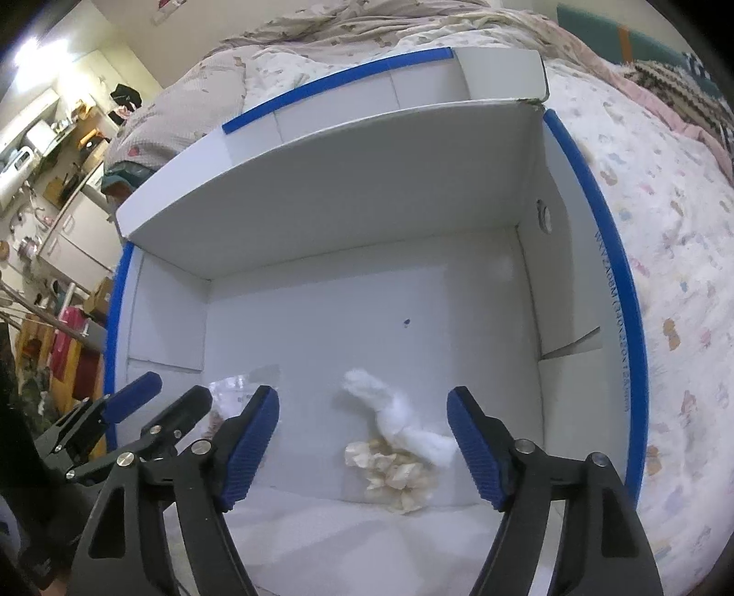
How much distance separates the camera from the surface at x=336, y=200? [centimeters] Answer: 17.9
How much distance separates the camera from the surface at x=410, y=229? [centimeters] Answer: 21.3
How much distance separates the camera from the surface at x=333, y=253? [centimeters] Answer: 24.7
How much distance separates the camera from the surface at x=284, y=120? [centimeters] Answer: 29.9
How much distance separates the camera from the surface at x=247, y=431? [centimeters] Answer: 8.0
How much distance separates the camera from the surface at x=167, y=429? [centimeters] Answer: 10.9
